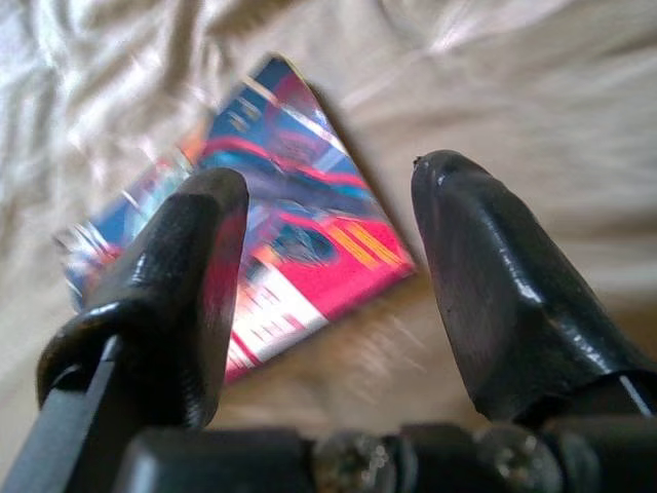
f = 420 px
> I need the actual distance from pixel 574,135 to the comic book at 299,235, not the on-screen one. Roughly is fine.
14 cm
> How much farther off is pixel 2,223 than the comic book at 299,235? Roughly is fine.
12 cm
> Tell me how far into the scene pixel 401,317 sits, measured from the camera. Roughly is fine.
20 cm
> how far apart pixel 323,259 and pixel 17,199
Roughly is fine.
29 cm
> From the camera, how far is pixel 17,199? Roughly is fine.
34 cm
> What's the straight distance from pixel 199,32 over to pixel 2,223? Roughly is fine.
23 cm
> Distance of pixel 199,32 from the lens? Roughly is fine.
29 cm
